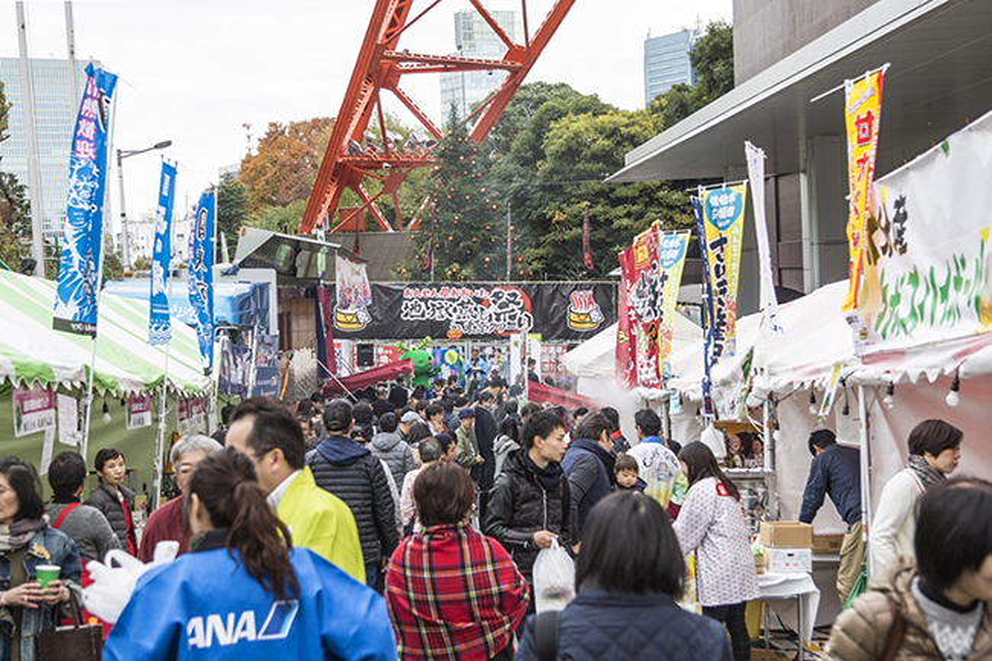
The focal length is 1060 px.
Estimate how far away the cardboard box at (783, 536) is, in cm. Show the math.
Opposite edges: (759, 534), (812, 535)
Physical span: about 37.0 cm
Span in pixels = sqrt((812 - 759)^2 + (535 - 534)^2) = 53 px
Depth = focal length * physical span / span in pixels = 1060 * 37.0 / 53 = 740.0 cm
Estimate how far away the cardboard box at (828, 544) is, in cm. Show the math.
Opposite edges: (812, 542), (842, 542)
Physical span: about 24.0 cm
Span in pixels = 842 - 812 = 30 px
Depth = focal length * physical span / span in pixels = 1060 * 24.0 / 30 = 848.0 cm
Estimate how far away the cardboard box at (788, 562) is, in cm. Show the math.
Opposite edges: (766, 559), (812, 559)
Physical span: about 31.6 cm
Span in pixels = 812 - 766 = 46 px
Depth = focal length * physical span / span in pixels = 1060 * 31.6 / 46 = 728.2 cm
